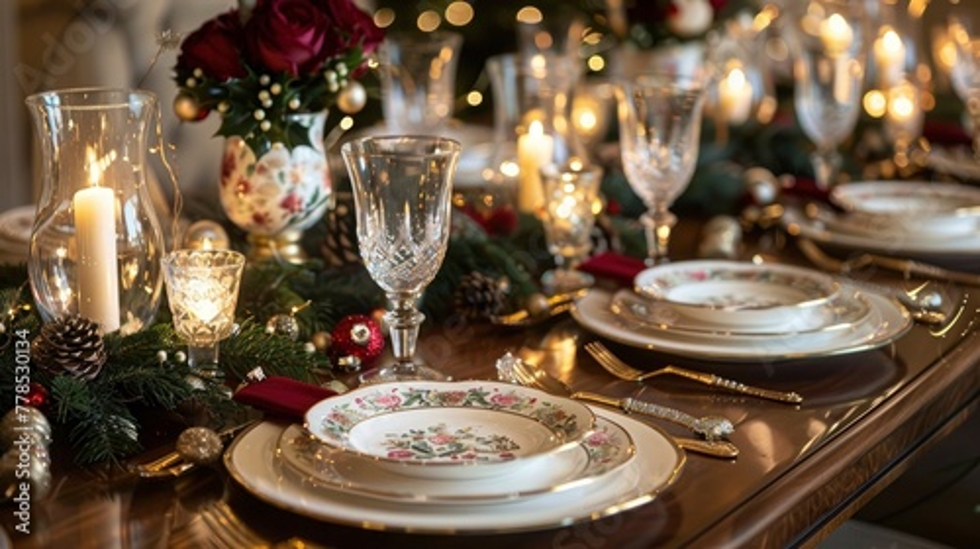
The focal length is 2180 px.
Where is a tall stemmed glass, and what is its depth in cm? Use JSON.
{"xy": [402, 230], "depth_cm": 166.9}
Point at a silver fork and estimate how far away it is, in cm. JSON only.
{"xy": [685, 373], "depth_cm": 173.6}
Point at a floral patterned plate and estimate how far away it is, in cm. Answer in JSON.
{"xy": [492, 489], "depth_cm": 141.7}
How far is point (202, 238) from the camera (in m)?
1.93
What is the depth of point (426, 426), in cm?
152.2
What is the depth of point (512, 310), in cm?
192.9
